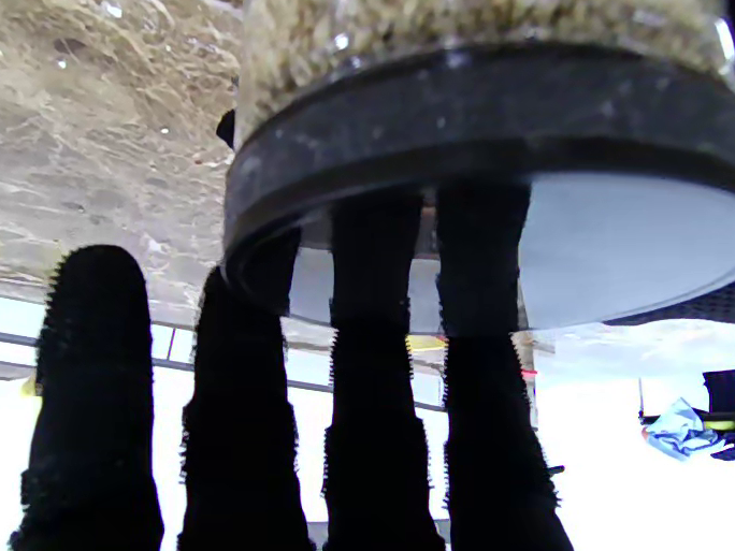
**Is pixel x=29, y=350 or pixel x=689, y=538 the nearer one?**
Pixel x=29, y=350

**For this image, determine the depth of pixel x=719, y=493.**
76.3 inches

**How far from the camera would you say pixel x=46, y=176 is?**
10.8 inches

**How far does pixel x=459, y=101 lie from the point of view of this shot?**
2.7 inches

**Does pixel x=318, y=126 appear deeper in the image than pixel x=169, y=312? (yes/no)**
No

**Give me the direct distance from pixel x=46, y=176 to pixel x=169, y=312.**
9.3 inches

